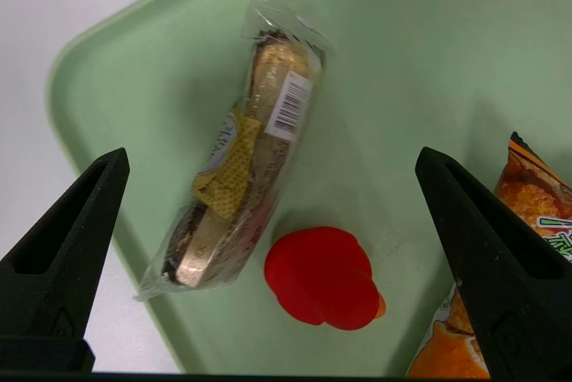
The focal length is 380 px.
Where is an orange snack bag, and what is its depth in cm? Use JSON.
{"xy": [548, 209], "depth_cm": 13.3}
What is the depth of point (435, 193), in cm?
10.7
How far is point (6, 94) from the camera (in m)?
0.192
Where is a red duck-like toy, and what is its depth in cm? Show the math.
Position in the image: (323, 278)
Opposite edges: (302, 229), (337, 328)
Apparent span = √((337 − 302)² + (328 − 229)²) = 105 px
Physical span ≈ 4.3 cm
Distance from the camera = focal length × physical span / apparent span = 380 × 4.3 / 105 = 15.6 cm
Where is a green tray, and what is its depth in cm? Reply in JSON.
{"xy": [414, 51], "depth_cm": 17.8}
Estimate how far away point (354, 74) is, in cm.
18.0
